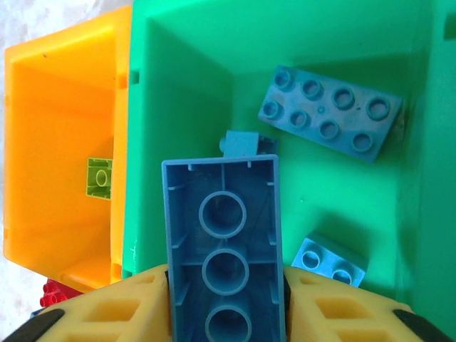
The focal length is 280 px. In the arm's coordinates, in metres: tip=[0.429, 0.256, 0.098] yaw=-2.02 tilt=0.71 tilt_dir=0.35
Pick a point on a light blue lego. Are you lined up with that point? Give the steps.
Light blue lego: pixel (224, 235)
Going straight down, the gripper lands at: (230, 279)
Offset right in the picture: about 0.008 m, ignoring height (the point only appears left of the landing spot because of the viewpoint)
Offset up in the picture: about 0.018 m
Picture right, in the arm's axes = (cos(yaw), sin(yaw)) = (cos(-2.02), sin(-2.02)) = (-0.434, -0.901)
Picture up, in the arm's axes = (-sin(yaw), cos(yaw)) = (0.901, -0.434)
Move = offset right * picture right + offset up * picture up = 0.008 * (-0.434, -0.901) + 0.018 * (0.901, -0.434) = (0.013, -0.015) m
New position = tip + move = (0.429, 0.256) + (0.013, -0.015) = (0.442, 0.241) m
Distance to move = sqrt(0.013^2 + (-0.015)^2) = 0.01985 m
Lined up (within 0.02 m)? 0.01985 < 0.02, so yes
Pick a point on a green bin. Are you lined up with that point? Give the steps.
Green bin: pixel (185, 78)
Going straight down, the gripper lands at: (230, 279)
Offset right in the picture: about -0.041 m
Offset up in the picture: about 0.083 m
Picture right, in the arm's axes = (cos(yaw), sin(yaw)) = (cos(-2.02), sin(-2.02)) = (-0.434, -0.901)
Picture up, in the arm's axes = (-sin(yaw), cos(yaw)) = (0.901, -0.434)
Move = offset right * picture right + offset up * picture up = -0.041 * (-0.434, -0.901) + 0.083 * (0.901, -0.434) = (0.093, 0.001) m
New position = tip + move = (0.429, 0.256) + (0.093, 0.001) = (0.522, 0.257) m
Distance to move = sqrt(0.093^2 + 0.001^2) = 0.093 m
Lined up (within 0.02 m)? 0.093 >= 0.02, so no
